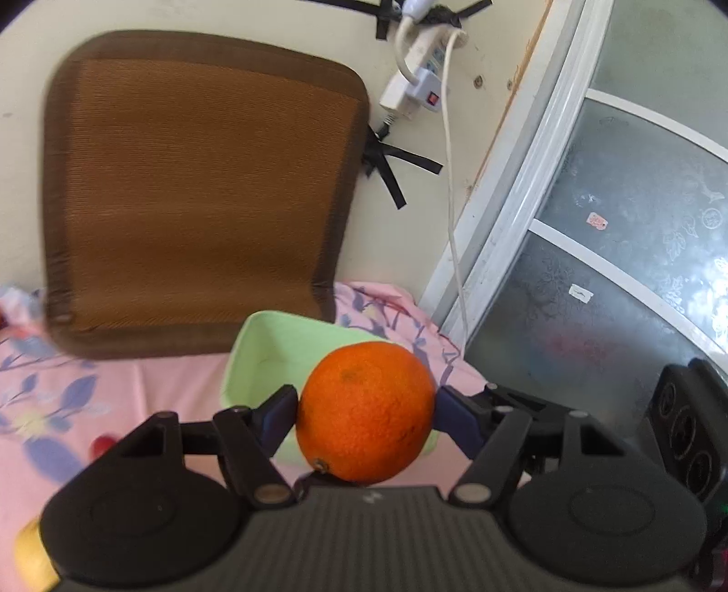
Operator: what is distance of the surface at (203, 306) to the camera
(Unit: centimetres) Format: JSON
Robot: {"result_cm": 36.9}
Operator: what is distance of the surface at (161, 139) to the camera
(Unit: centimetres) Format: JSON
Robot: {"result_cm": 25.7}
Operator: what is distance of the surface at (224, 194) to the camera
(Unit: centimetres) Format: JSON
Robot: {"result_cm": 33.1}
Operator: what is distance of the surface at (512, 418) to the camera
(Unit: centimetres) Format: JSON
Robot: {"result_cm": 9.1}
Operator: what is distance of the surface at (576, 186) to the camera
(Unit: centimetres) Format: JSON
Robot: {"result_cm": 45.8}
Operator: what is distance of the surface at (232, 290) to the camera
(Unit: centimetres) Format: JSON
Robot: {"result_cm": 39.2}
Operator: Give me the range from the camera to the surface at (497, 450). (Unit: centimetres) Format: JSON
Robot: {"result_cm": 7.4}
